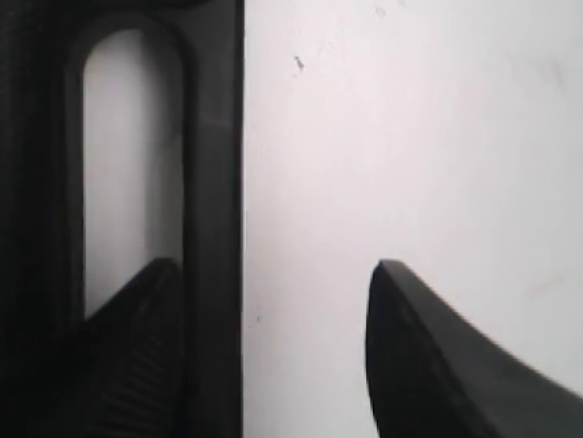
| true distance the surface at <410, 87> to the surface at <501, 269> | 6 centimetres |
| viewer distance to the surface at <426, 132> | 19 centimetres |
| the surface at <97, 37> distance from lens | 16 centimetres |
